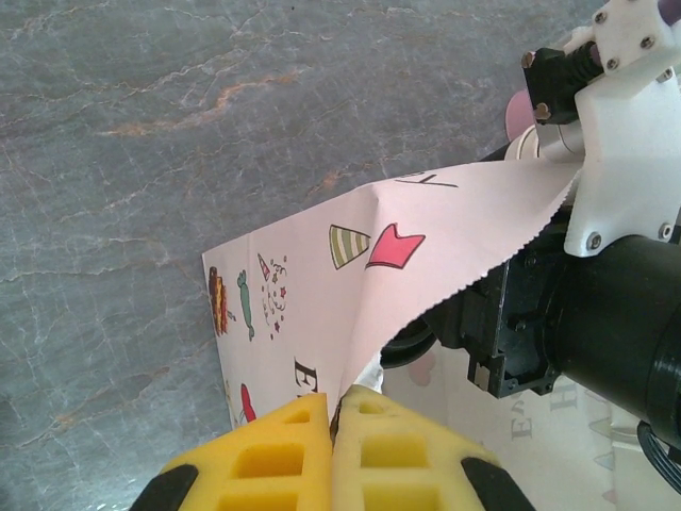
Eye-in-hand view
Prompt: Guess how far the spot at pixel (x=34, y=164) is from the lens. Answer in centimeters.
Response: 28.4cm

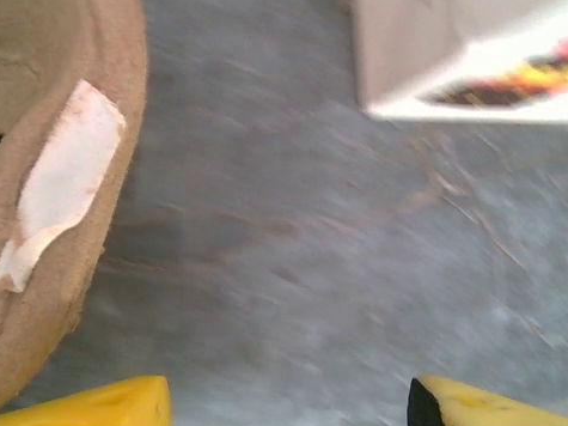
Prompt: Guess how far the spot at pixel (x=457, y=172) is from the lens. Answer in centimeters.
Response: 16.6cm

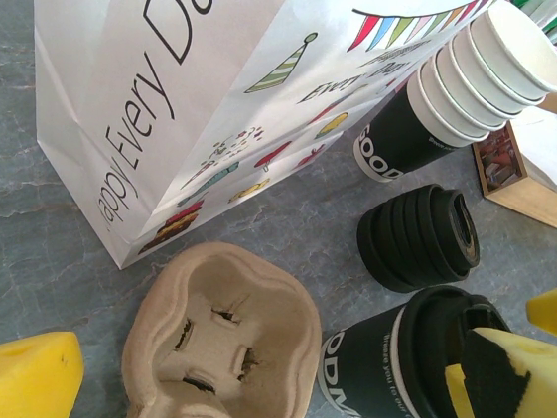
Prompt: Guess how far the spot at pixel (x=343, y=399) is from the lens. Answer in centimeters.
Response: 25.9cm

